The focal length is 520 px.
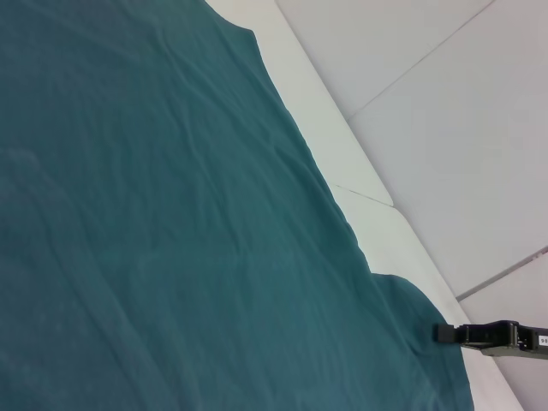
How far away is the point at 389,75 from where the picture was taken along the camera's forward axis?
93.0cm

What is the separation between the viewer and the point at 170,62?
1.737 feet

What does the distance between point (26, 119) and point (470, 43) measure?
29.01 inches

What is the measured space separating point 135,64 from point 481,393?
55.4 cm

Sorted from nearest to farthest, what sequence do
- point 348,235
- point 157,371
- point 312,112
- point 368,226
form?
1. point 157,371
2. point 348,235
3. point 368,226
4. point 312,112

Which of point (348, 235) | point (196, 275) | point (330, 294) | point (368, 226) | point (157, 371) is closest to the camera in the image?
point (157, 371)

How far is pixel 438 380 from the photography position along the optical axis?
54.3 cm

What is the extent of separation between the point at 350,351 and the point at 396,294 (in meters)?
0.148

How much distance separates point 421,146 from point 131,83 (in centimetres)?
57.6

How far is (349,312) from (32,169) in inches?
12.49

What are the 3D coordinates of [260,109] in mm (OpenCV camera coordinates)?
(-9, -124, 645)

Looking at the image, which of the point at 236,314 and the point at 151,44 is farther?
the point at 151,44

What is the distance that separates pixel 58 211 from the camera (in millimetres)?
293

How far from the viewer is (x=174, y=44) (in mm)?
561

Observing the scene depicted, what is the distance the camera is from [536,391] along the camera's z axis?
748mm

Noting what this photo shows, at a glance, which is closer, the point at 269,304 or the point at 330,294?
the point at 269,304

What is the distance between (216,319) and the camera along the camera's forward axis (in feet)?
1.130

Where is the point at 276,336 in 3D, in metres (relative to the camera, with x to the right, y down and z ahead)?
(0.006, 0.094, 0.384)

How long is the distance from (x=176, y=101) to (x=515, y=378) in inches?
24.71

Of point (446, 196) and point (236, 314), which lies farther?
point (446, 196)

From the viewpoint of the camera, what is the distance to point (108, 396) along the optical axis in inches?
9.82

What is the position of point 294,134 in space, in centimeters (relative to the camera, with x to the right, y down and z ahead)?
(3.4, -9.6, 66.7)

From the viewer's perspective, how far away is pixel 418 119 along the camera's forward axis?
35.03 inches
